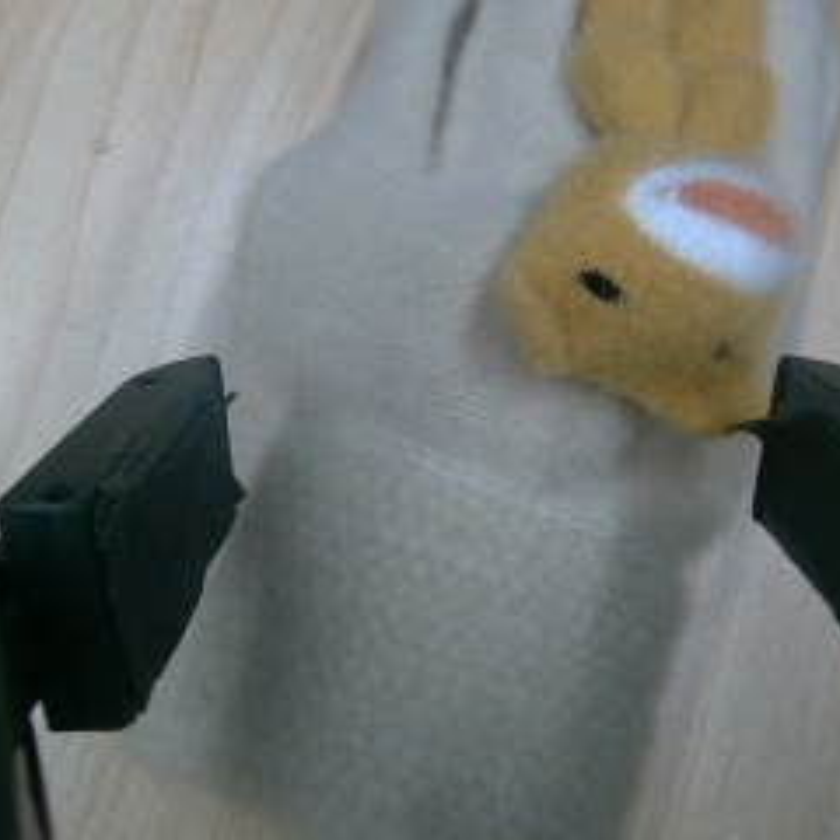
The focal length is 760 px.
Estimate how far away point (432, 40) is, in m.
0.159
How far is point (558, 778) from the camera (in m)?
0.110
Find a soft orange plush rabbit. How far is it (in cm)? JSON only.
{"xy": [649, 264], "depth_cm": 9.3}
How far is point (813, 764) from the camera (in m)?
0.136
